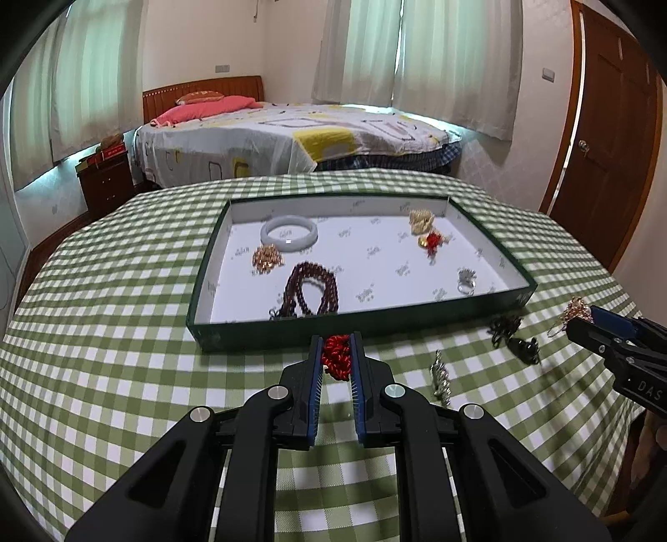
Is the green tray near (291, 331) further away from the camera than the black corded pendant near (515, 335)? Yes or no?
no
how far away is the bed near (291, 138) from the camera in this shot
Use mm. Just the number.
549
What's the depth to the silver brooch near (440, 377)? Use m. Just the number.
0.170
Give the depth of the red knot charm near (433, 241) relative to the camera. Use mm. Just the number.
302
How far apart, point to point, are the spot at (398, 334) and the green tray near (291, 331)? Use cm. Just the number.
9.0
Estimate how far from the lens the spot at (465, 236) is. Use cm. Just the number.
34.0
